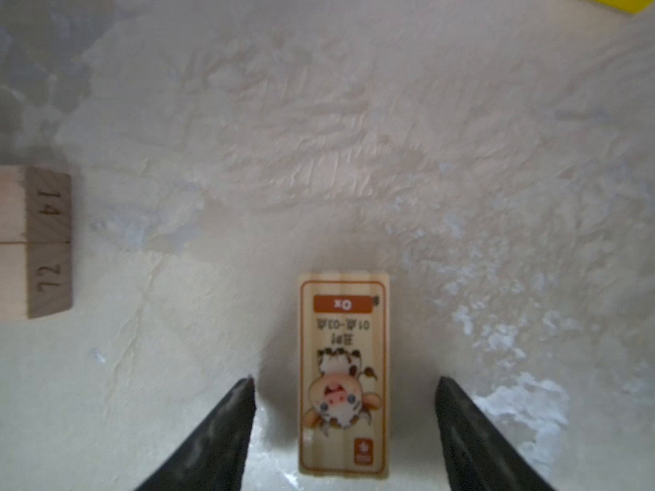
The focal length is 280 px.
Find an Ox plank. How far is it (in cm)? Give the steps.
Pixel: (344, 323)
Edge pixels: (299, 375), (388, 375)
Apparent span = 388 - 299 = 89 px
Physical span ≈ 2.8 cm
Depth = focal length × physical span / apparent span = 280 × 2.8 / 89 = 8.8 cm
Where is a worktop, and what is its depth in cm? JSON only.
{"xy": [382, 148], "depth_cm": 9.9}
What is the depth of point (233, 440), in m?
0.080
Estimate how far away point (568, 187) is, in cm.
9.4
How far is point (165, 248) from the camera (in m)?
0.105
